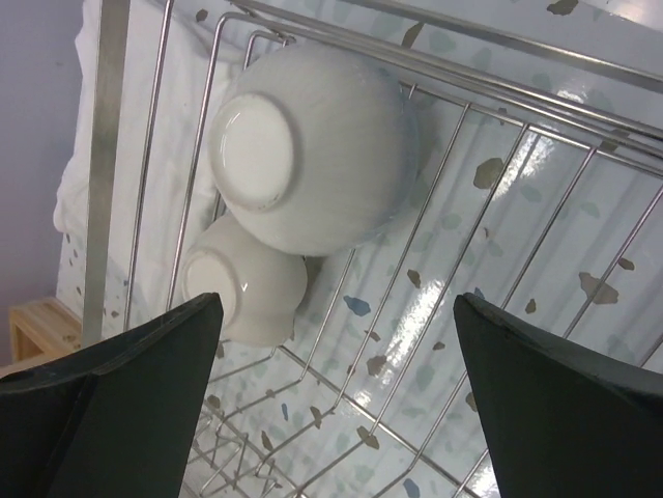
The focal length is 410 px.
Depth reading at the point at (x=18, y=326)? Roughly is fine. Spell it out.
Fifty-one centimetres.

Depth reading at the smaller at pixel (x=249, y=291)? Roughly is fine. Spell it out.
Twenty-five centimetres.

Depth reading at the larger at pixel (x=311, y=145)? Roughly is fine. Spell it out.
Eighteen centimetres.

